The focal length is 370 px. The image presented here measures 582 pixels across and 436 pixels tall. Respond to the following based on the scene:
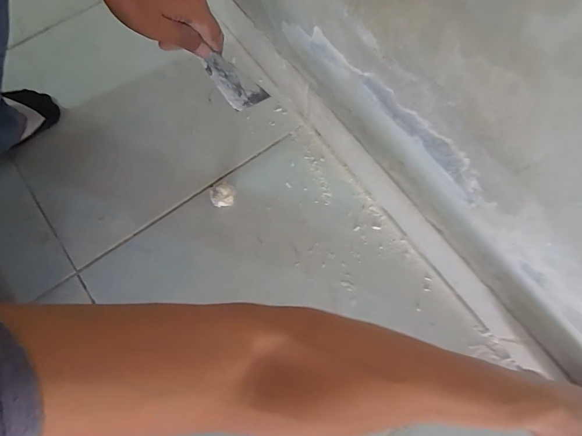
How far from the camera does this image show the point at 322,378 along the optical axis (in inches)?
10.04

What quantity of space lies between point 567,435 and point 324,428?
21.9 cm

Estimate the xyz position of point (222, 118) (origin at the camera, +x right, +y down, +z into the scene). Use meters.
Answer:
(-0.106, -0.154, 0.575)

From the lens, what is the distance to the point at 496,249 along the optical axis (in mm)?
360

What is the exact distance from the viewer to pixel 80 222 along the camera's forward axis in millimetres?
517

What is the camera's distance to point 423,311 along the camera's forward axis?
0.490 m

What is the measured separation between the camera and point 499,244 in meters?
0.351

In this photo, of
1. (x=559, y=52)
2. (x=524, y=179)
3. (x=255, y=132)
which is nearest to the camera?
(x=559, y=52)

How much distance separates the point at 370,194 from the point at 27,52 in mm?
590

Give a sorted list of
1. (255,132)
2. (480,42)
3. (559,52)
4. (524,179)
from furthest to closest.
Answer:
(255,132)
(524,179)
(480,42)
(559,52)

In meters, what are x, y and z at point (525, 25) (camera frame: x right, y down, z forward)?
(0.133, -0.110, 0.210)

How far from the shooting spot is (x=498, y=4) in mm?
218

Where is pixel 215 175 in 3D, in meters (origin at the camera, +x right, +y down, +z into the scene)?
(-0.111, -0.062, 0.541)

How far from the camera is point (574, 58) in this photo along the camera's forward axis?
0.200 metres

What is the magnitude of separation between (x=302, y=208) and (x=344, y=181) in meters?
0.075

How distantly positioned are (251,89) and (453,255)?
336 millimetres

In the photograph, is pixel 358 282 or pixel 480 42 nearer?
pixel 480 42

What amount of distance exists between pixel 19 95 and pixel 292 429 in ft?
2.054

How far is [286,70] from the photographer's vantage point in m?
0.522

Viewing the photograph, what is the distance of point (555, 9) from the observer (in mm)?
193

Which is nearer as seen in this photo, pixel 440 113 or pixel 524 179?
pixel 524 179

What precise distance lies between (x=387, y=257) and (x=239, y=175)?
0.243 metres
